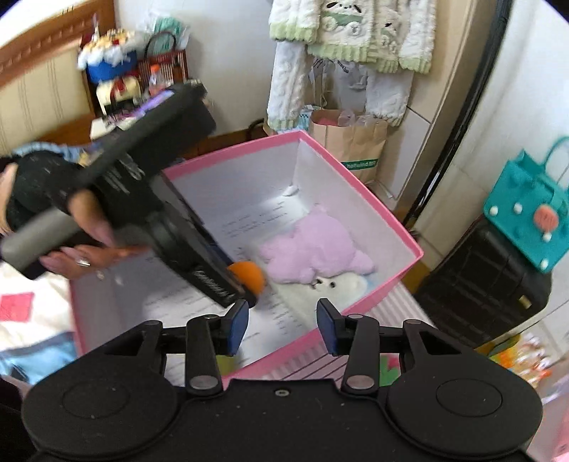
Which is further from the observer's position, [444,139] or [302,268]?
[444,139]

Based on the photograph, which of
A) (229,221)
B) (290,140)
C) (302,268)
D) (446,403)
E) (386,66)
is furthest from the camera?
(386,66)

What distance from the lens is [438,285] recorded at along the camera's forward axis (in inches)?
30.71

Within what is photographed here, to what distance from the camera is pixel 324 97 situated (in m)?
1.210

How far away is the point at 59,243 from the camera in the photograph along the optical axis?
0.381 ft

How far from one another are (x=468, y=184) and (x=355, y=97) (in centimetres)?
67.9

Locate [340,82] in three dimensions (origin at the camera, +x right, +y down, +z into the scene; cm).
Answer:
(28.6, -79.3, 109.1)

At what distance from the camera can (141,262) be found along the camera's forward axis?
0.293 meters

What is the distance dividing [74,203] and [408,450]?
15.7 cm

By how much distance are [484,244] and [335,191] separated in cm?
57.4

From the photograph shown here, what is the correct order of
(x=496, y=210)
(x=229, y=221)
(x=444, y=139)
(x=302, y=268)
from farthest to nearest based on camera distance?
1. (x=444, y=139)
2. (x=496, y=210)
3. (x=229, y=221)
4. (x=302, y=268)

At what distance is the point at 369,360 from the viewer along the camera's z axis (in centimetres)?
7.0

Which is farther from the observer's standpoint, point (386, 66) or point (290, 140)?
point (386, 66)

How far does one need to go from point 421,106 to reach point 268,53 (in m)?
0.774

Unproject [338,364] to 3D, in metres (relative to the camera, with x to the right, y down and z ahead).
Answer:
(0.059, 0.123, 0.253)

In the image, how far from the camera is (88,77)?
0.652m

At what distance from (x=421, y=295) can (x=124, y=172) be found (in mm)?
991

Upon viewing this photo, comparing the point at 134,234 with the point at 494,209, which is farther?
the point at 494,209

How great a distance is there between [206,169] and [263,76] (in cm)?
120.6

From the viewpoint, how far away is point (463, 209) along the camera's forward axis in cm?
78.7

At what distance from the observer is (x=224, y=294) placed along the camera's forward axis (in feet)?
0.555

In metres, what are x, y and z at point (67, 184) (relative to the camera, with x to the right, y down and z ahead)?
(-0.112, -0.032, 0.101)

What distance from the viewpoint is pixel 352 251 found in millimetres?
269
